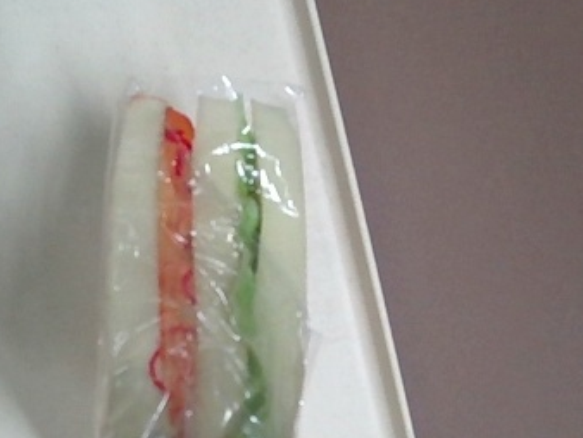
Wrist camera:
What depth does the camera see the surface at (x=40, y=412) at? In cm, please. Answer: 24.3 centimeters.
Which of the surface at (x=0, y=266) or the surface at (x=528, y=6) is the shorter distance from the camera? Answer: The surface at (x=0, y=266).
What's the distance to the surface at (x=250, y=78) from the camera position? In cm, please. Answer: 26.8 centimeters.
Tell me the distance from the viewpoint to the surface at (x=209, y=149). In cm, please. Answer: 14.1 centimeters.
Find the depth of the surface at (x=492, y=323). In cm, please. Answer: 30.5 centimeters.
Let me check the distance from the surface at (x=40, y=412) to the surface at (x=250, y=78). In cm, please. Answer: 15.4 centimeters.
